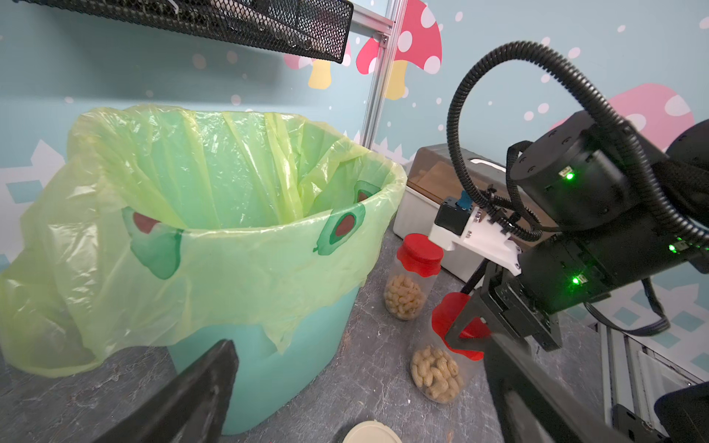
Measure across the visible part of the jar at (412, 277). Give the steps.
True size ≈ 6.8 cm
Endpoints: (391, 267), (432, 286)
Apparent size = sqrt((432 - 391)^2 + (286 - 267)^2) = 45 px
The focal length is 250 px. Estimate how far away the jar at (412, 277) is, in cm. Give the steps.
Distance from the camera = focal length * true size / apparent size = 250 * 6.8 / 45 = 37.8 cm
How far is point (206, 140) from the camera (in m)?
0.26
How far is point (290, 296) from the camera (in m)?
0.17
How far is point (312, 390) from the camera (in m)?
0.31
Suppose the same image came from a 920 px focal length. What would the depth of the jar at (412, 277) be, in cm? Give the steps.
Distance from the camera = focal length * true size / apparent size = 920 * 6.8 / 45 = 139.0 cm
